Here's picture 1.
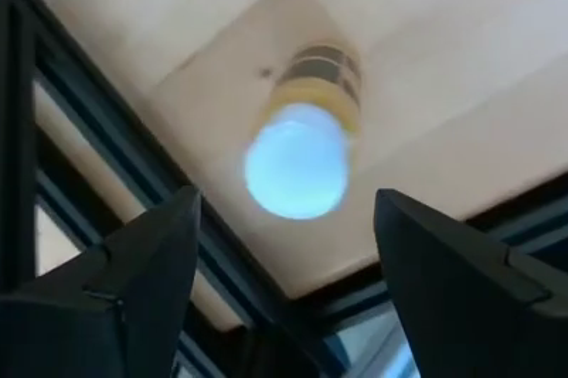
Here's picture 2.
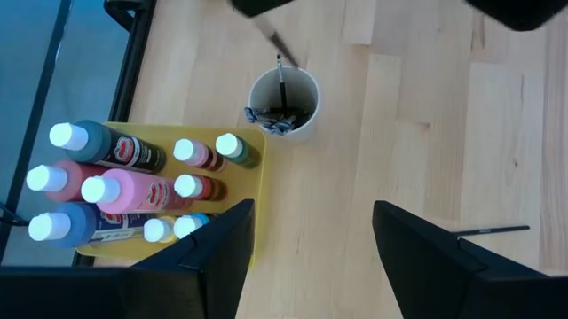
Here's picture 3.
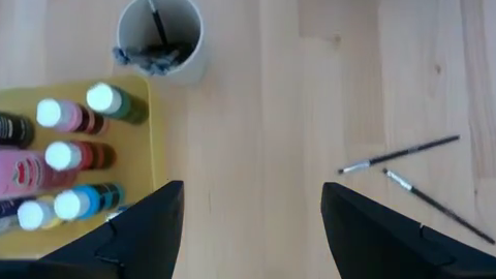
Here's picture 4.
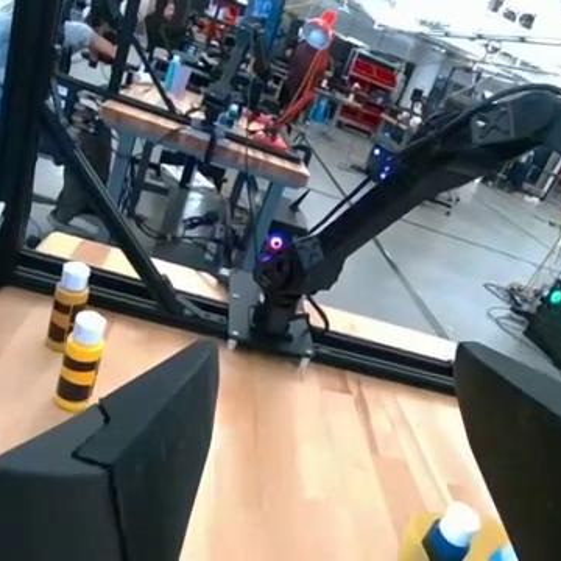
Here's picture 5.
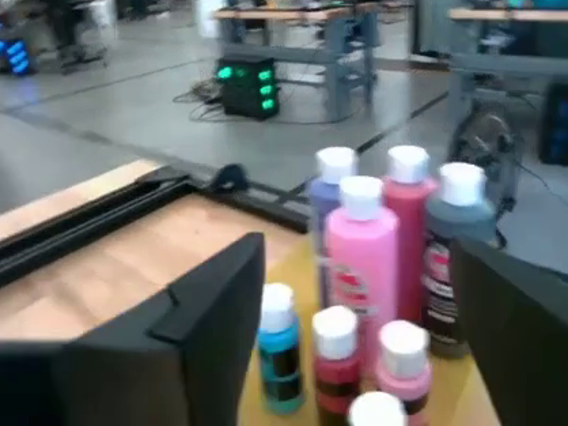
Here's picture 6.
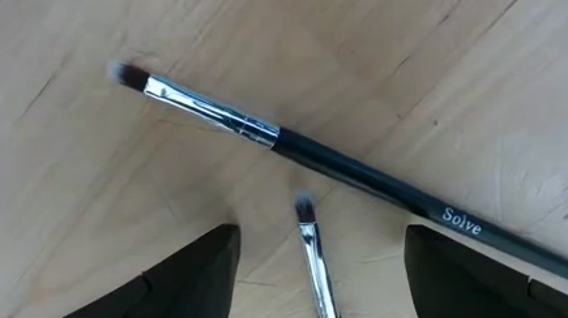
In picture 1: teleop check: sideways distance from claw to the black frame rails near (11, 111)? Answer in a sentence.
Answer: I need to move sideways to line up with the black frame rails near (11, 111), and the move is 10.2 cm to the left.
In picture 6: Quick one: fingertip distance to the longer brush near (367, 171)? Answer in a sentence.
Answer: Distance from the claw tips to the longer brush near (367, 171) is estimated at 2.5 cm.
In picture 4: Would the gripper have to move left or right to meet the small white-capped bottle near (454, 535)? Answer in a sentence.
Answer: To line up with the small white-capped bottle near (454, 535), the gripper must shift right.
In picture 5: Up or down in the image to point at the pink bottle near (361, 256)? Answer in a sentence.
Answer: For the jaws to point directly at the pink bottle near (361, 256), the camera frame direction is down.
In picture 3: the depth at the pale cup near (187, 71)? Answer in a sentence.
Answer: The estimated depth of the pale cup near (187, 71) from the camera is 33.8 cm.
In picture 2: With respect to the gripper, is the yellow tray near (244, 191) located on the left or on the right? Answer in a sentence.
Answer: Horizontally, the yellow tray near (244, 191) is offset from the gripper to the left.
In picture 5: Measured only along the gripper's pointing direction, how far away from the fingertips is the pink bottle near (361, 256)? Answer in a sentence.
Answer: Along the gripper's pointing direction, the pink bottle near (361, 256) lies ahead of the fingertips by 17.0 cm.
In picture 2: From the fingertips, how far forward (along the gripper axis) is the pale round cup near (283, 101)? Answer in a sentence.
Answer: Measured along the approach axis, the fingertips are short of the pale round cup near (283, 101) by 27.7 cm.
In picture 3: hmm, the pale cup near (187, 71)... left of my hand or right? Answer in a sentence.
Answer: In the photo, the pale cup near (187, 71) is found to the left of the gripper.
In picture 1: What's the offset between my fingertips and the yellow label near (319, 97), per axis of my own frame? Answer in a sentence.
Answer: Relative to the jaws and in their own frame, the yellow label near (319, 97) is 1.3 cm to the right, 1.7 cm up and 3.7 cm forward.
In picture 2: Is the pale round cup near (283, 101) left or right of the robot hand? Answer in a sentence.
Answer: Horizontally, the pale round cup near (283, 101) is offset from the gripper to the left.
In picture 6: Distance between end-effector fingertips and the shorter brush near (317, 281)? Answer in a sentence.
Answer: From the end effector fingertips to the shorter brush near (317, 281) it is 1.0 cm.
